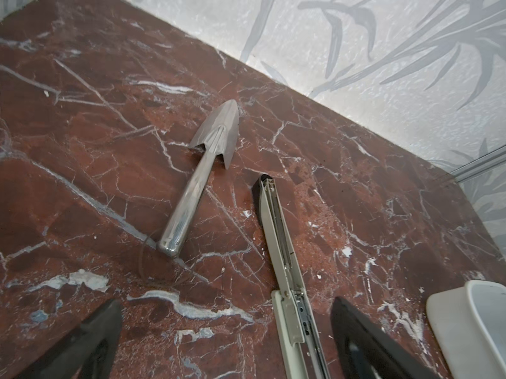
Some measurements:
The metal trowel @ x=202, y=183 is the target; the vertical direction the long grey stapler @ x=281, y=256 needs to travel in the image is up.
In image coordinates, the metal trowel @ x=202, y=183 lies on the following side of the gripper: left.
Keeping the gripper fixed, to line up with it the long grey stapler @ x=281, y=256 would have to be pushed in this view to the left.
